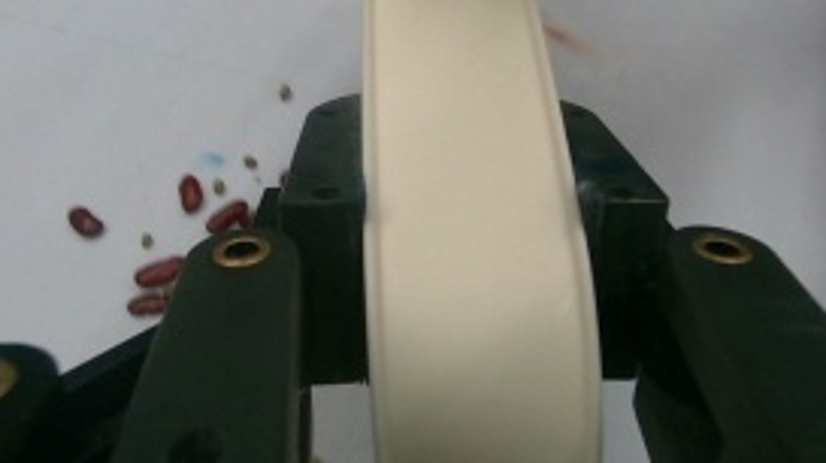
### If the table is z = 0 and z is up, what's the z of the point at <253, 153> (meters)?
0.000m

